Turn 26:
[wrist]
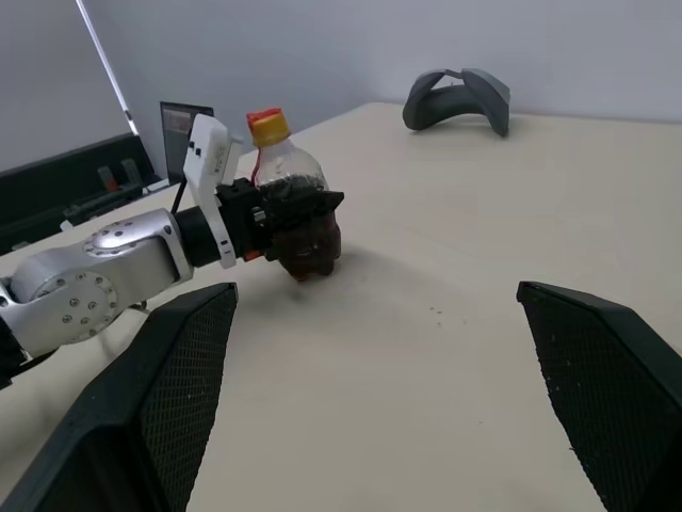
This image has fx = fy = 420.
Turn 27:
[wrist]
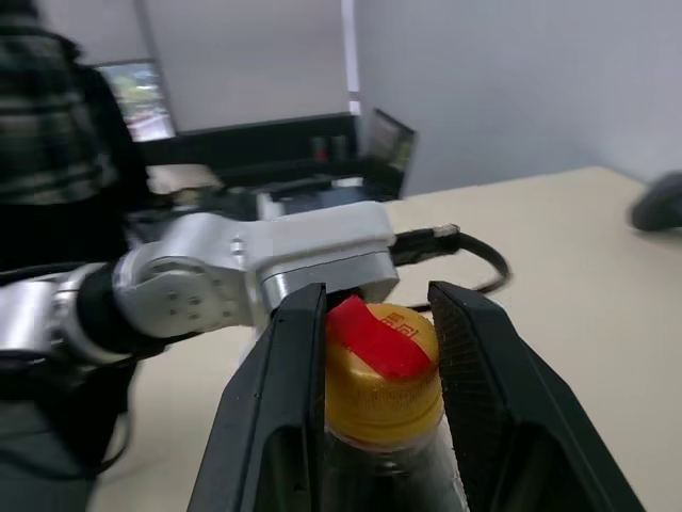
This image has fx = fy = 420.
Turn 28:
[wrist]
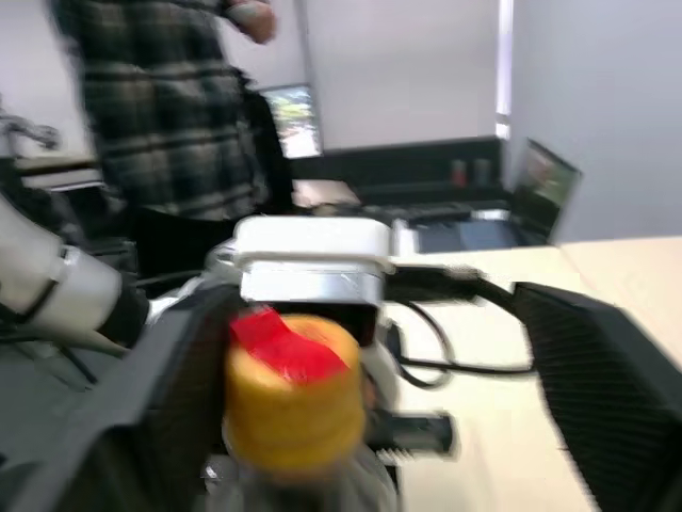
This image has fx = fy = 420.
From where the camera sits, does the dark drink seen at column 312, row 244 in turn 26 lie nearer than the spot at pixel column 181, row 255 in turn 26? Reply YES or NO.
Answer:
NO
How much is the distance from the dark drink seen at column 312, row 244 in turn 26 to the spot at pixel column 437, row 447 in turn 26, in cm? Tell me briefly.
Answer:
19.2 cm or so.
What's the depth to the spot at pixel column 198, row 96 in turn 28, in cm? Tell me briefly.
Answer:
Around 84.2 cm.
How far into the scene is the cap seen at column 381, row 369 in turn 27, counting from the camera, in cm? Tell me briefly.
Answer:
Roughly 8.6 cm.
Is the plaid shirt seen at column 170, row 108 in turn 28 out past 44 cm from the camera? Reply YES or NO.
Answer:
YES
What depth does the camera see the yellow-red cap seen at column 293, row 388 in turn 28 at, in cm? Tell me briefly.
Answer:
7.7 cm from the camera.
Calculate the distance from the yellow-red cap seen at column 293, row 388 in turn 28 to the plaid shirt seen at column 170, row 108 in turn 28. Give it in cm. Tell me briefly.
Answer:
They're about 85.6 cm apart.
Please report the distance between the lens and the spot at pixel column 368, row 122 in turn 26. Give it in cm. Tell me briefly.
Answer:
Roughly 78.3 cm from the viewpoint.
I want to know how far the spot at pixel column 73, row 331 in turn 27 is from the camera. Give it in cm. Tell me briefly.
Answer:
Its depth is about 23.2 cm.
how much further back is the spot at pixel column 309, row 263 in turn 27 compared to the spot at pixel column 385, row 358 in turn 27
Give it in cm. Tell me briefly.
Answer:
Just about 5.7 cm.
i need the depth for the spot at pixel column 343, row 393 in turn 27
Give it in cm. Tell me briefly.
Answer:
The spot at pixel column 343, row 393 in turn 27 sits about 9.0 cm away.
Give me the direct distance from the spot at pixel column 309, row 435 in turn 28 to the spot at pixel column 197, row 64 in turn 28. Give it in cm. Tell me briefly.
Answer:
Around 90.0 cm.
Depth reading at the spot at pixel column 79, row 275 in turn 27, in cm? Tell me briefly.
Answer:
Approximately 24.8 cm.
